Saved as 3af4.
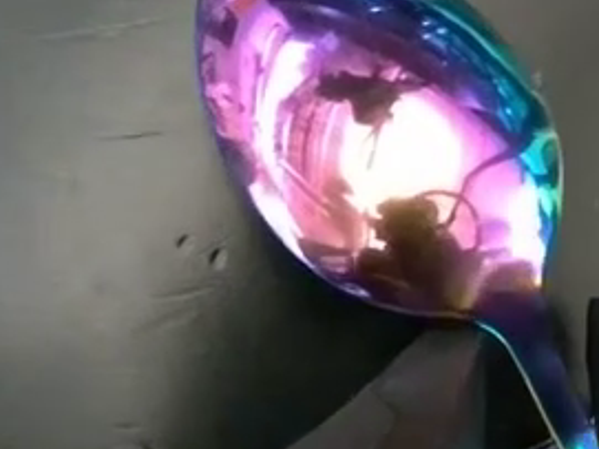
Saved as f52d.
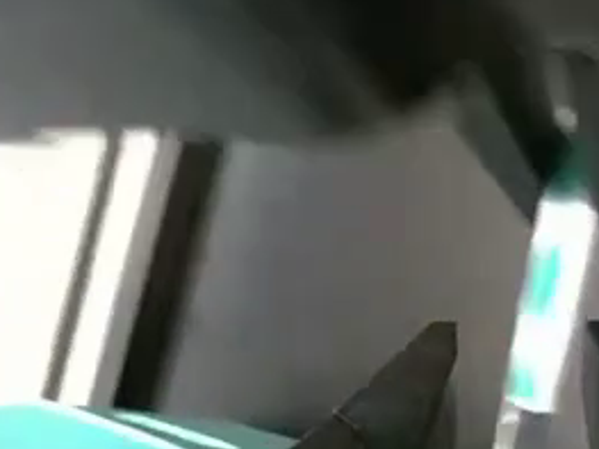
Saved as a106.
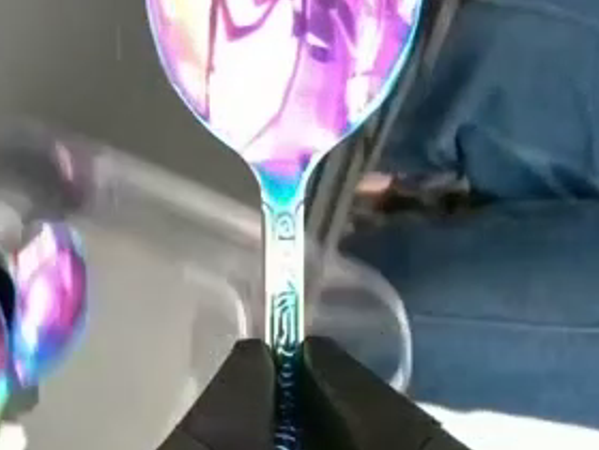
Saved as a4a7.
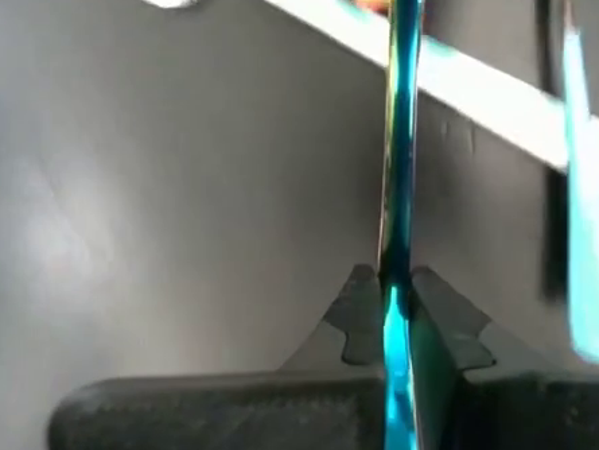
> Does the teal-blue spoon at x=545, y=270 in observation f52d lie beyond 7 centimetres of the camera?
Yep
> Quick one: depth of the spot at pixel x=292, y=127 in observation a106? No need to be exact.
Looks like 10 centimetres.
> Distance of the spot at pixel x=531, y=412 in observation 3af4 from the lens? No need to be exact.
It's 11 centimetres away.
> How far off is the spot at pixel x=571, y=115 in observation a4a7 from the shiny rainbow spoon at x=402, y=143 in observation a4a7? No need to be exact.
Roughly 7 centimetres in a straight line.
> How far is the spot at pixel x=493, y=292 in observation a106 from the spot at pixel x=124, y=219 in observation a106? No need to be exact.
About 35 centimetres, straight-line.
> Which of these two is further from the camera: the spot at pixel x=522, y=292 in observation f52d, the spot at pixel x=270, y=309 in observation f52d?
The spot at pixel x=270, y=309 in observation f52d, it's more distant.
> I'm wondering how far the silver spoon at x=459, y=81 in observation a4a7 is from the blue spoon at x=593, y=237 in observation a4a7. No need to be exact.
They're about 6 centimetres apart.
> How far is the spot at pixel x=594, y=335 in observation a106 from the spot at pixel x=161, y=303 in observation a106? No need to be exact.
Around 38 centimetres.
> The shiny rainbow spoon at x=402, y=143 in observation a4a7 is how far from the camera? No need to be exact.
Looks like 10 centimetres.
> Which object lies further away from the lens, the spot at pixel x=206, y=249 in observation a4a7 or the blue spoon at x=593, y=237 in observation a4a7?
Farther: the spot at pixel x=206, y=249 in observation a4a7
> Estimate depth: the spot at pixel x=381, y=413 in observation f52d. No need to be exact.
Depth: 7 centimetres.
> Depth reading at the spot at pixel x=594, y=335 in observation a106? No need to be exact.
I'd say 56 centimetres.
